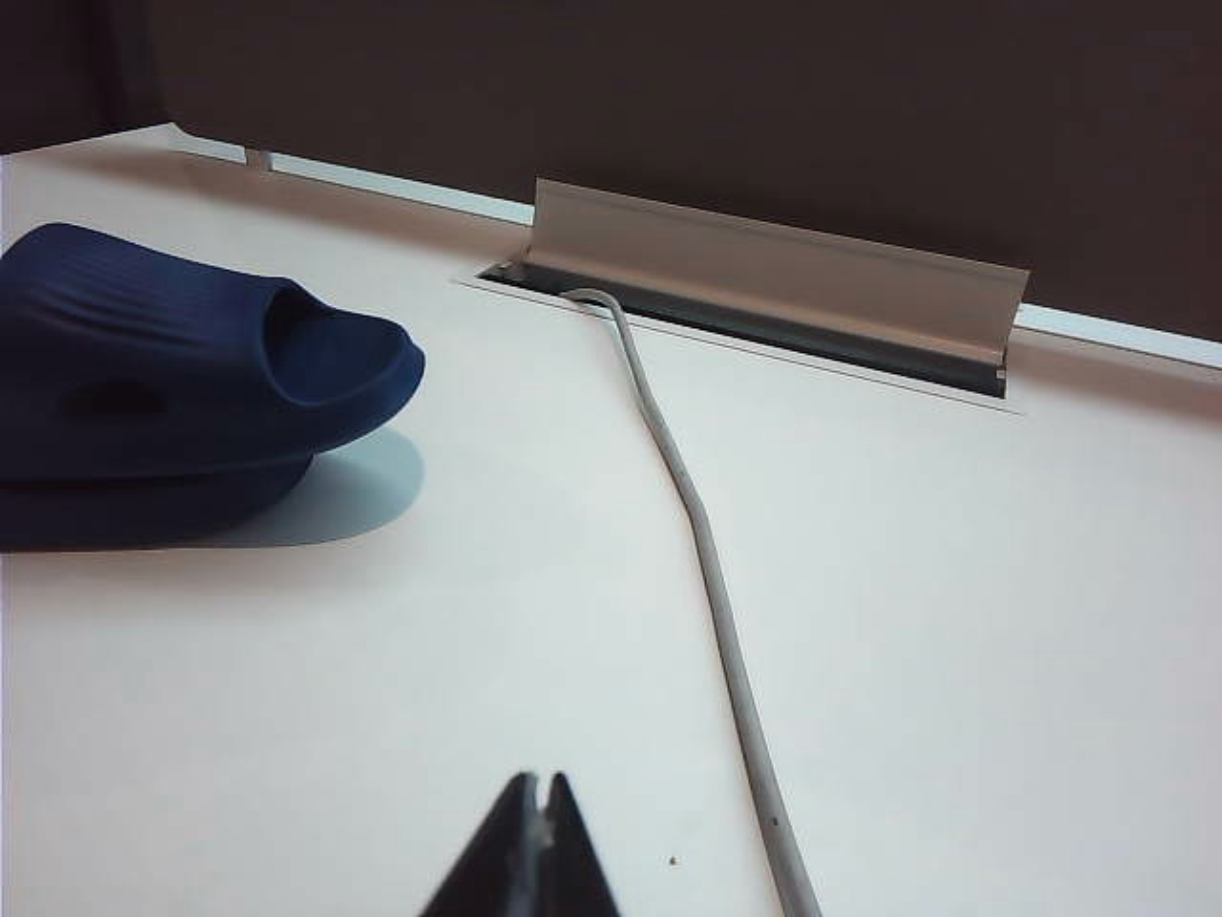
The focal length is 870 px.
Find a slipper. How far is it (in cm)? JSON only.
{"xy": [180, 373], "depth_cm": 31.0}
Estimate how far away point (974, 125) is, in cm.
58.0
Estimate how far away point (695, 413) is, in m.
0.49
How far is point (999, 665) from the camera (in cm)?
33.0
